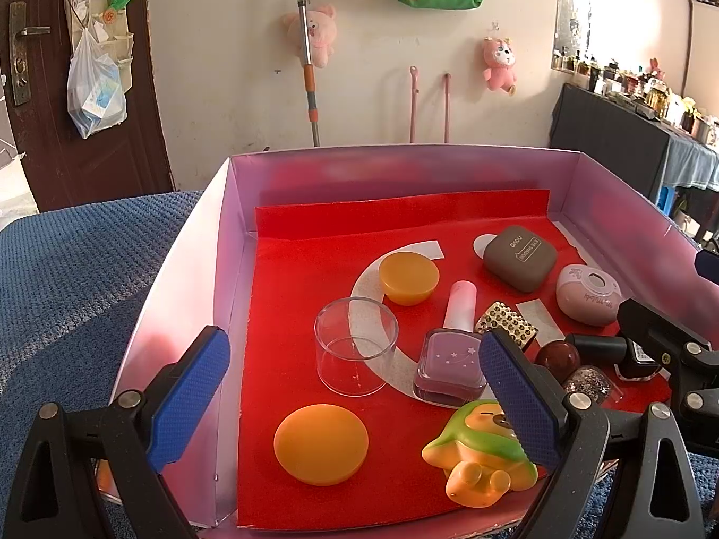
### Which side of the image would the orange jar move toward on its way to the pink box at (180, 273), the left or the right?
left

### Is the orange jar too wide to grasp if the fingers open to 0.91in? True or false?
true

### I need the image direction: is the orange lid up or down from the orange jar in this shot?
down

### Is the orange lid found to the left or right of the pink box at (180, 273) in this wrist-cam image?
right

